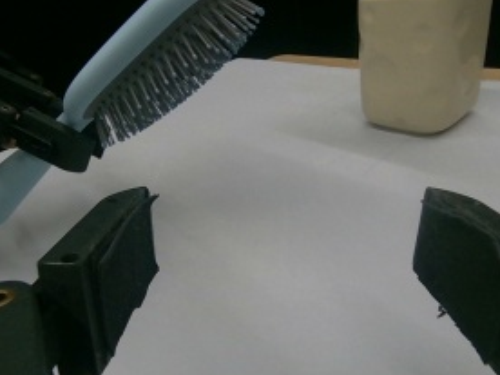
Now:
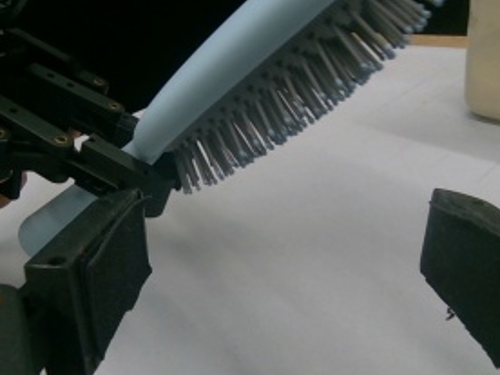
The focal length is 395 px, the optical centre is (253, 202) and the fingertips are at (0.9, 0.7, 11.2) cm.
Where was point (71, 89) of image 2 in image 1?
[12, 78]
